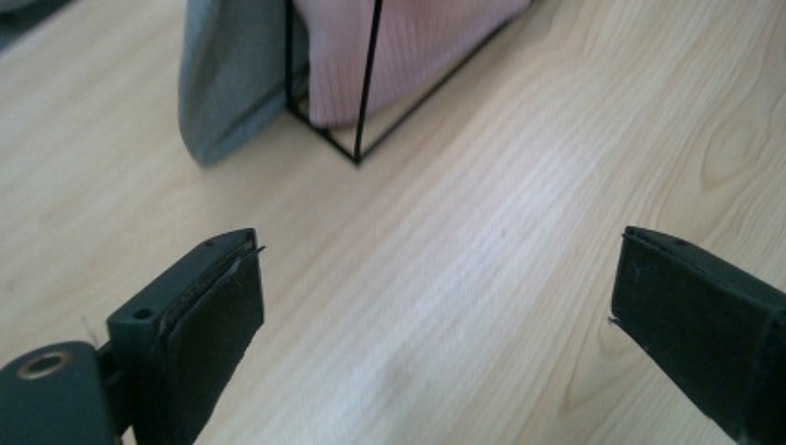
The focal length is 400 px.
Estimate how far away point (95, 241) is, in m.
0.23
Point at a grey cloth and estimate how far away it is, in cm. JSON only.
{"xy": [230, 88], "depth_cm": 22.4}
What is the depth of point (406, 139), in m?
0.23
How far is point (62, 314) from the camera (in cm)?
21.9
